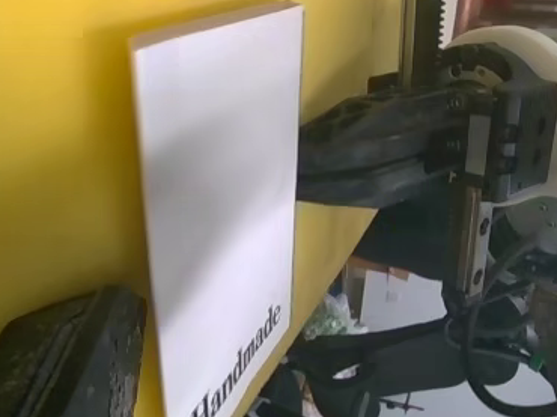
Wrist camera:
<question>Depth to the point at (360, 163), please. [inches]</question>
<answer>6.3 inches</answer>
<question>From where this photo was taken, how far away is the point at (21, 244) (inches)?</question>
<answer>3.0 inches</answer>
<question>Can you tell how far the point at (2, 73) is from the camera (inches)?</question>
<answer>2.7 inches</answer>
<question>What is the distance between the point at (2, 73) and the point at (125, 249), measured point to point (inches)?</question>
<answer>1.4 inches</answer>
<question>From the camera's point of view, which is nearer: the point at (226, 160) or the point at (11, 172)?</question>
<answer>the point at (11, 172)</answer>
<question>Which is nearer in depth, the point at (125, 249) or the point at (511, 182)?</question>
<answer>the point at (125, 249)</answer>
